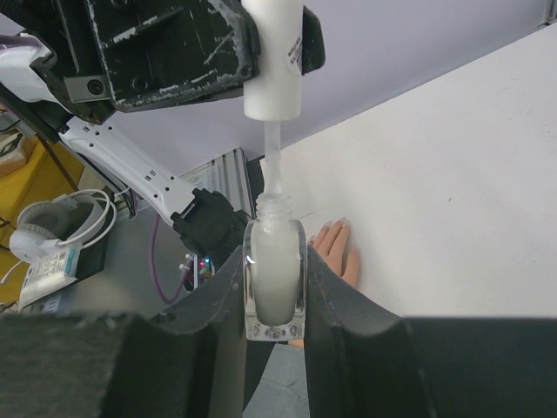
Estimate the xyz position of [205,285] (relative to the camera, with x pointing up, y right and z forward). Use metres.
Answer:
(-0.021, -0.022, 0.099)

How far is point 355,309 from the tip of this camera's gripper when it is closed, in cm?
7.1

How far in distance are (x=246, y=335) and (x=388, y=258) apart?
40.0 cm

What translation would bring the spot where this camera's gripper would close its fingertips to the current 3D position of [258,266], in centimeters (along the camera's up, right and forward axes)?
(0.0, -0.6, -3.7)

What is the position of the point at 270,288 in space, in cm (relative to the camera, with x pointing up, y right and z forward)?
(-2.5, -0.3, 11.3)

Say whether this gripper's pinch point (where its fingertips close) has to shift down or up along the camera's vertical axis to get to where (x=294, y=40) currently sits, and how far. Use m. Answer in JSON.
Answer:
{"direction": "up", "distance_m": 0.061}

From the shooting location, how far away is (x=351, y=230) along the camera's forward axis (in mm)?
537

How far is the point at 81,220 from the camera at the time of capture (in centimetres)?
81.0

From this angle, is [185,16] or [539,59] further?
[539,59]

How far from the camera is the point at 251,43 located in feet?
0.269

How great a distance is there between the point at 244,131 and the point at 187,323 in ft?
2.455

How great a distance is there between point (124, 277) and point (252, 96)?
0.678 meters

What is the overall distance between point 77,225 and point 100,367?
2.959 feet

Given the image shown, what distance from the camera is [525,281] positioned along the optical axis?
1.295ft

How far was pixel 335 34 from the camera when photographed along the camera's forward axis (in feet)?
2.199

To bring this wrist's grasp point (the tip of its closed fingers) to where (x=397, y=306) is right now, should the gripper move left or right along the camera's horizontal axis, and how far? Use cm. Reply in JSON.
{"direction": "right", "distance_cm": 15.3}

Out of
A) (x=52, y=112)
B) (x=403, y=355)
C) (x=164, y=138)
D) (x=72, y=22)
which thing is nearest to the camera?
(x=403, y=355)

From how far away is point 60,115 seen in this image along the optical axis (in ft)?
1.444

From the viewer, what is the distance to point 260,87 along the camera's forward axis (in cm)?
9.0

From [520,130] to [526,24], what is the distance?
1.233ft

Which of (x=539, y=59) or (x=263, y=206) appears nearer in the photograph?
(x=263, y=206)

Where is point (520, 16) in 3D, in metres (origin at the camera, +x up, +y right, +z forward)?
(0.417, 0.509, 0.713)

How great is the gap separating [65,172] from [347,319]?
300.3cm

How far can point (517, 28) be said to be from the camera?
731mm

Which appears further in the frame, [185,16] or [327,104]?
[327,104]

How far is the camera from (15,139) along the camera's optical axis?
9.220ft

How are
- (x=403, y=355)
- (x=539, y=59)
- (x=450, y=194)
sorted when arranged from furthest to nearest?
1. (x=539, y=59)
2. (x=450, y=194)
3. (x=403, y=355)
